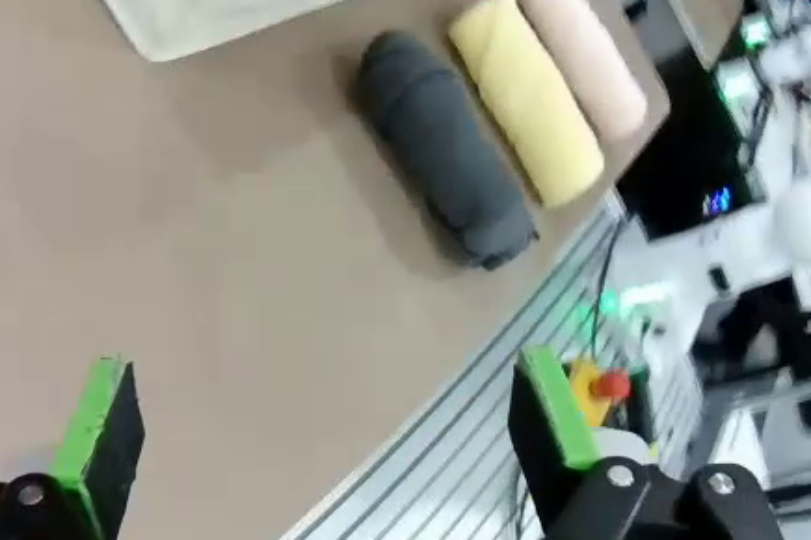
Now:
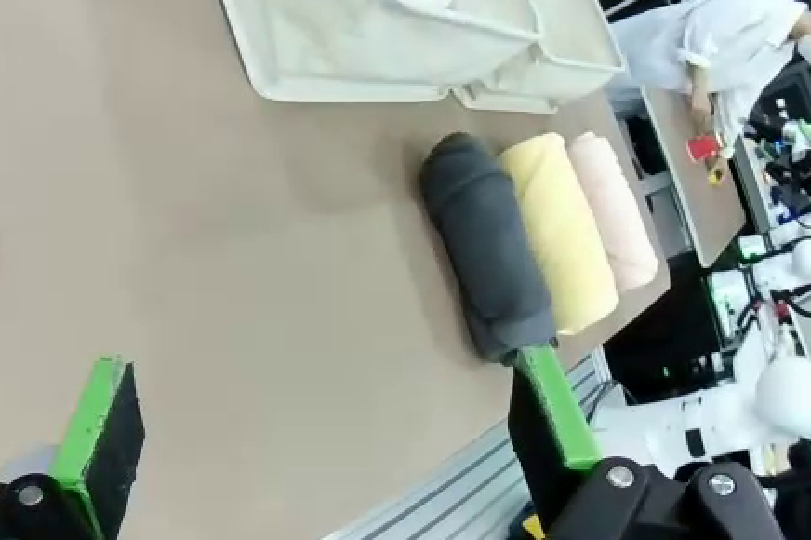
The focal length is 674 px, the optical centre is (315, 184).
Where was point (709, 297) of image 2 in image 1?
[718, 97]
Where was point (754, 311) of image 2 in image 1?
[767, 103]
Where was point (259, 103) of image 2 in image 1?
[151, 69]
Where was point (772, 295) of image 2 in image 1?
[783, 87]
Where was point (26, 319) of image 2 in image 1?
out of view
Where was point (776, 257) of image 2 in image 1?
[781, 44]
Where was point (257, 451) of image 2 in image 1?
[225, 446]
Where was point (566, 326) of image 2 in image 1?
[551, 199]
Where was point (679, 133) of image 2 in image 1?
out of view
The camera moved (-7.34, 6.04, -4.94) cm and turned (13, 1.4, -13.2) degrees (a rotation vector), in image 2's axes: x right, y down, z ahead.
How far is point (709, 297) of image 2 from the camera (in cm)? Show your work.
In image 1: (718, 97)
Lens distortion: too large to triangulate
Estimated depth ≈ 186.5 cm
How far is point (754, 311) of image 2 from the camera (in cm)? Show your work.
In image 1: (767, 103)
Lens distortion: too large to triangulate
Estimated depth ≈ 195.7 cm
